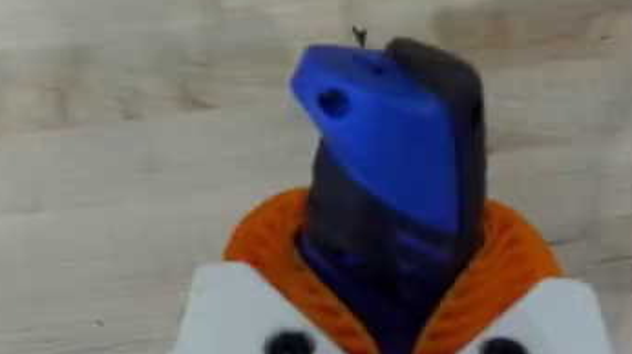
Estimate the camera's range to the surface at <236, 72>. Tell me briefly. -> The surface at <236, 72> is at a depth of 0.379 m.
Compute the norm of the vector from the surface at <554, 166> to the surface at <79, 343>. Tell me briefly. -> The surface at <554, 166> and the surface at <79, 343> sit about 0.299 m from each other.
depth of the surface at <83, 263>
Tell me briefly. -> From the lens, the surface at <83, 263> is about 0.407 m away.
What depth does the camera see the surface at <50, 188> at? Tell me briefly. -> In camera coordinates, the surface at <50, 188> has a depth of 0.401 m.
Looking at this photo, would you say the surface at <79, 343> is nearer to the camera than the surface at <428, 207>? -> no
